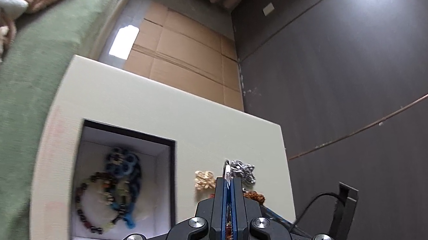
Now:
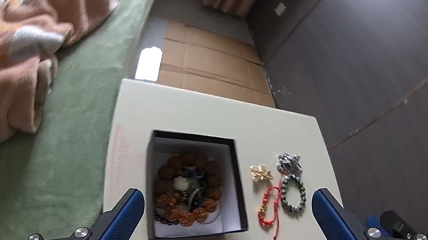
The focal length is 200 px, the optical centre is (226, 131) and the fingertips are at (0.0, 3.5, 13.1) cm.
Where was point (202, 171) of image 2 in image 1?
[135, 171]
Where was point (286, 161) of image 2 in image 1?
[237, 170]
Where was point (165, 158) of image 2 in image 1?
[101, 151]
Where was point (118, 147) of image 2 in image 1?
[53, 131]
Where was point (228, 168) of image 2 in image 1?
[165, 172]
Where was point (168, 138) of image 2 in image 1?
[100, 129]
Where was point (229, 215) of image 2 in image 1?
[161, 224]
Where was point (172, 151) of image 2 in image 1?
[108, 144]
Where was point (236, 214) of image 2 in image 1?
[167, 224]
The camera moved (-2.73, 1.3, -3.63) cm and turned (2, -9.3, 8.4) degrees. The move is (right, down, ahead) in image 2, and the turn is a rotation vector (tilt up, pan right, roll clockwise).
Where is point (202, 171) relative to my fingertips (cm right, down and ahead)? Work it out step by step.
In image 1: (135, 171)
Lens distortion: too large to triangulate
Depth by eye ≈ 25.5 cm
Right of the camera ≈ -3.2 cm
Down from the camera ≈ 5.3 cm
From the fingertips = (right, down, depth) - fingertips = (-3.2, 5.3, 25.5) - (0.0, 3.5, 13.1) = (-3.2, 1.8, 12.4) cm
Between the fingers? no
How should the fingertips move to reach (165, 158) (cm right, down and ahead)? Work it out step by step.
In image 1: (101, 151)
Lens distortion: too large to triangulate
Depth by eye ≈ 23.7 cm
Right of the camera ≈ -7.5 cm
Down from the camera ≈ 3.4 cm
From the fingertips = (right, down, depth) - fingertips = (-7.5, 3.4, 23.7) - (0.0, 3.5, 13.1) = (-7.5, -0.1, 10.6) cm
Between the fingers? no
